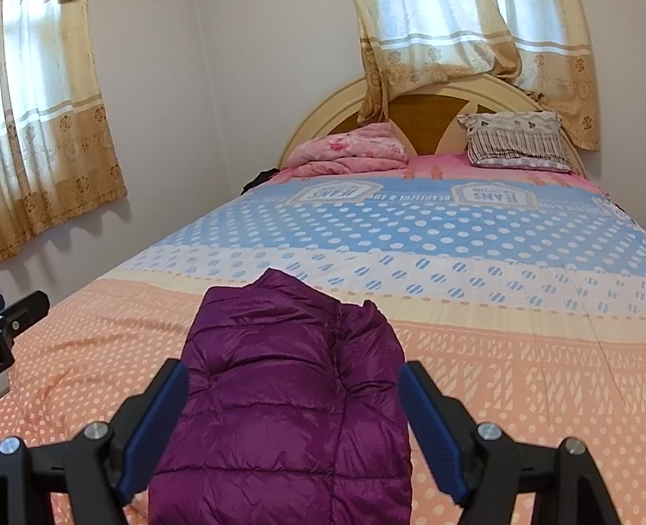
The point at x=359, y=105 is at a depth of 1818 millimeters.
Of the point at x=214, y=27 and the point at x=31, y=430, the one farther from the camera is the point at x=214, y=27.
From the point at x=31, y=430 to the point at x=359, y=105 it is 2041 millimeters.
Ranking the point at x=348, y=383 and the point at x=417, y=135 by depth, the farther comes out as the point at x=417, y=135.
The camera sees the point at x=551, y=381 at a depth of 316 millimeters.
The range from the camera to the point at x=257, y=288 is 393 millimeters.
The distance of the point at x=257, y=288 from the point at x=348, y=383 is about 163 millimeters.
